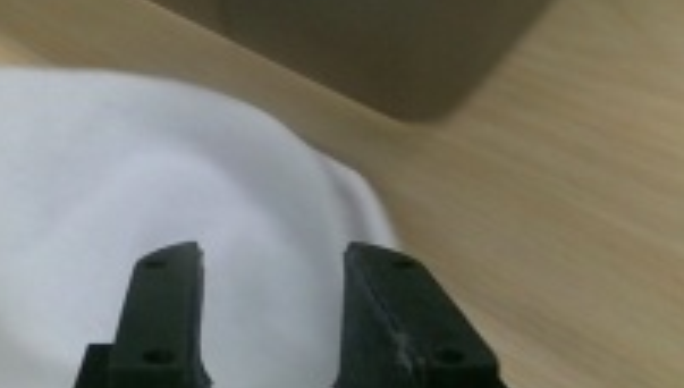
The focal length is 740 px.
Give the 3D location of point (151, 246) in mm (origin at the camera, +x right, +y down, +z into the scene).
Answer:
(-34, 9, 127)

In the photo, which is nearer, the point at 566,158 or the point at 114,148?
the point at 114,148

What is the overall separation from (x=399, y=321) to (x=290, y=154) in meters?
0.063

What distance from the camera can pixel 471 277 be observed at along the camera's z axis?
0.147 meters

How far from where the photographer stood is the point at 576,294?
0.478ft

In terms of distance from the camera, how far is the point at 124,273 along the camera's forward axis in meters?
0.124

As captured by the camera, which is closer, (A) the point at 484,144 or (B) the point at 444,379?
(B) the point at 444,379

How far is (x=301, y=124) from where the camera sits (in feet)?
0.546

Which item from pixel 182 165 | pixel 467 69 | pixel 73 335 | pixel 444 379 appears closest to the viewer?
pixel 444 379

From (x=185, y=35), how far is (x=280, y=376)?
9.8cm

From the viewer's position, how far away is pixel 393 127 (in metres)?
0.167

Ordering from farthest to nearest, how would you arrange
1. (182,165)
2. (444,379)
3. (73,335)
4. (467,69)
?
1. (467,69)
2. (182,165)
3. (73,335)
4. (444,379)

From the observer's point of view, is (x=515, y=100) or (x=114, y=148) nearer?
(x=114, y=148)

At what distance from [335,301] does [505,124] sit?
6.9cm

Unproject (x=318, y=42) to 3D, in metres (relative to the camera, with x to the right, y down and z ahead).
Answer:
(-0.006, -0.032, 0.160)

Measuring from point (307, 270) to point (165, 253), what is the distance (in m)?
0.033

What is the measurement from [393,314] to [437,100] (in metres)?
0.086

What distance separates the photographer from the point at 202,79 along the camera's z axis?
6.82 inches

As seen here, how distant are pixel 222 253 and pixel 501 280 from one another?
0.179 ft

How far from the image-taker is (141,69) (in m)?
0.175

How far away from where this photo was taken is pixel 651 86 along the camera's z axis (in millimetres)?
177

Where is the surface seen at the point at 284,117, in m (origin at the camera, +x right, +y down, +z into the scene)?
(-0.013, -0.017, 0.167)

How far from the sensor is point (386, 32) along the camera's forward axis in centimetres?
14.7
